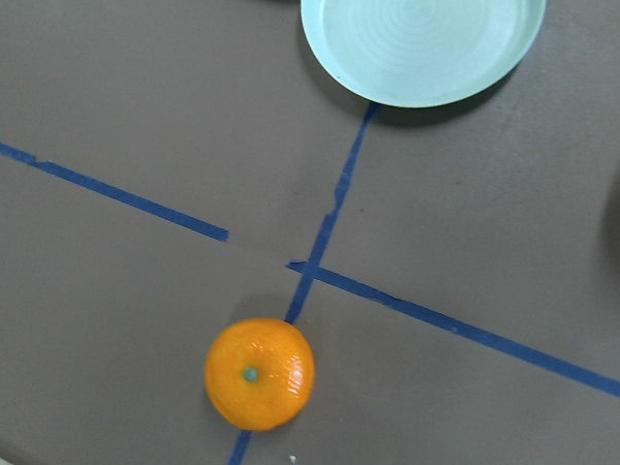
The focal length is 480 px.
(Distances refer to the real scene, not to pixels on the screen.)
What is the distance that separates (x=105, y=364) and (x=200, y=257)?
113mm

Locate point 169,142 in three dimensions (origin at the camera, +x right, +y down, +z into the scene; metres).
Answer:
(-0.118, -0.076, 0.404)

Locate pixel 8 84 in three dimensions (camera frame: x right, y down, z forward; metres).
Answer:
(-0.278, -0.137, 0.441)

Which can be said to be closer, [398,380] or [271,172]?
[398,380]

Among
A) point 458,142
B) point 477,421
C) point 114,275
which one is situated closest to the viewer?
point 477,421

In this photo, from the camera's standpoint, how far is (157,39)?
1.387 feet

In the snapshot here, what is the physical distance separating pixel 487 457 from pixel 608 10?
34.3 cm

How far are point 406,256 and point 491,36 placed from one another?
18.4 centimetres

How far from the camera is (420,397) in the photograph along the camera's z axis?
33.9 cm

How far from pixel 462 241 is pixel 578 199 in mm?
87

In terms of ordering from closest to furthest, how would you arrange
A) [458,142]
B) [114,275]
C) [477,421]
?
[477,421] < [458,142] < [114,275]

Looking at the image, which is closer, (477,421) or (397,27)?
(477,421)

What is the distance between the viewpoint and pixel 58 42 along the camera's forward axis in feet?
1.44

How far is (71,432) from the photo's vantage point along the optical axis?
377 mm

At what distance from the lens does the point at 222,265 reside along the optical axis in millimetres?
379

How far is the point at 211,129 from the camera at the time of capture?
40.0 cm

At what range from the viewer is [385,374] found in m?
0.34

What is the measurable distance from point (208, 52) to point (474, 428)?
364 mm

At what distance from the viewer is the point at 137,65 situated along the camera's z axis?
422 millimetres

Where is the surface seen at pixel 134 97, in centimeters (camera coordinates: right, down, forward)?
(-15.2, -11.7, 41.7)

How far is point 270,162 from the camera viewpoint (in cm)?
38.6

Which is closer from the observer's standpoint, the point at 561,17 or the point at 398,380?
the point at 398,380

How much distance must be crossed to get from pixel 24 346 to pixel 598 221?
1.499 feet
